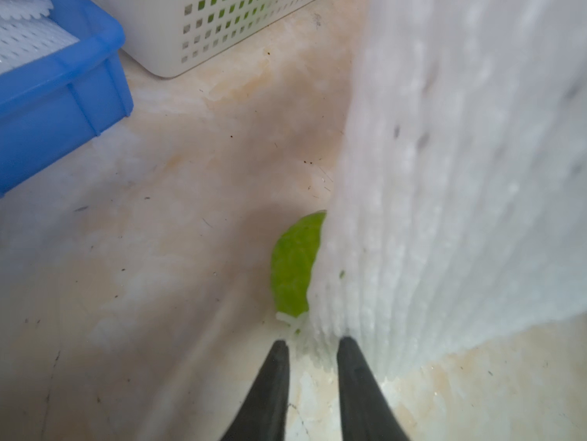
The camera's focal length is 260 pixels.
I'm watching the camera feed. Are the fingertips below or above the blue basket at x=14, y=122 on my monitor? Below.
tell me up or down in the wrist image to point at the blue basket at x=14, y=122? Up.
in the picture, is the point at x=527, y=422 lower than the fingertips Yes.
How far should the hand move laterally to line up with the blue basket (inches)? Left: 6 inches.
